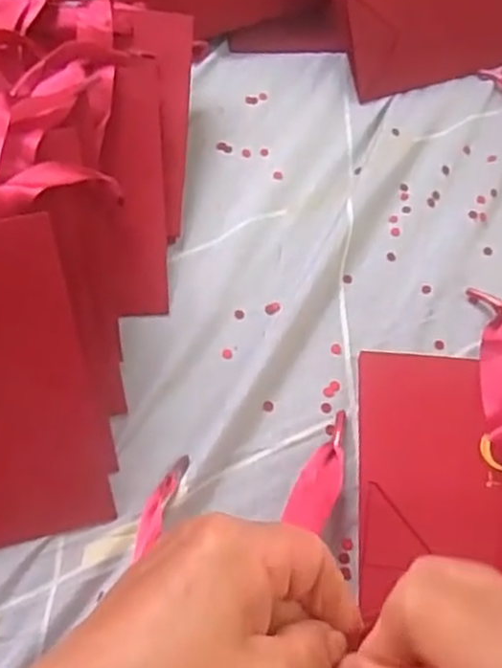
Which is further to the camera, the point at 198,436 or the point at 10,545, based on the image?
the point at 198,436

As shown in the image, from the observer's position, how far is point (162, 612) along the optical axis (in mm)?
206

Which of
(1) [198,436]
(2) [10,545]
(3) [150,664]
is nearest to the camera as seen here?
(3) [150,664]

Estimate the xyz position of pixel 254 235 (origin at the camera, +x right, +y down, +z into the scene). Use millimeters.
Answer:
(2, -56, 399)

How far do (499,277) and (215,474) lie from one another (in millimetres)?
196

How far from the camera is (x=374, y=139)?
1.456 ft

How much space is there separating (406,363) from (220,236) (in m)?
0.123

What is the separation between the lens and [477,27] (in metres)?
0.479

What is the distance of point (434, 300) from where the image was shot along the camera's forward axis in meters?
0.386

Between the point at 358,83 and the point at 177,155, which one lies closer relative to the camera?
the point at 177,155

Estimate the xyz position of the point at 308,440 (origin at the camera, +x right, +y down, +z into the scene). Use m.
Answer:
(0.028, 0.051, 0.343)

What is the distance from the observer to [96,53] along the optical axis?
1.237 ft

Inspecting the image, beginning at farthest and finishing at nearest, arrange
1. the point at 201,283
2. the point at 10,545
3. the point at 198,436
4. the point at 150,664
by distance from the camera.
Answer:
the point at 201,283 > the point at 198,436 > the point at 10,545 > the point at 150,664

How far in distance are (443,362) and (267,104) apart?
0.209 metres

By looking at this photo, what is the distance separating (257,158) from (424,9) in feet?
0.520

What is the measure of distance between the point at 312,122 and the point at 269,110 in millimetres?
30

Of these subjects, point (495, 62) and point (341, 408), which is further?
point (495, 62)

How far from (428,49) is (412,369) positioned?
0.239 meters

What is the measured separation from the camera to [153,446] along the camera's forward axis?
13.13 inches

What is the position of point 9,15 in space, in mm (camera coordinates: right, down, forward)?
(-143, -188, 406)

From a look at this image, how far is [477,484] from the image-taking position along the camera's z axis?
0.330 metres

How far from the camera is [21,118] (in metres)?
0.321

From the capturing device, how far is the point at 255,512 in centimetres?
32.6
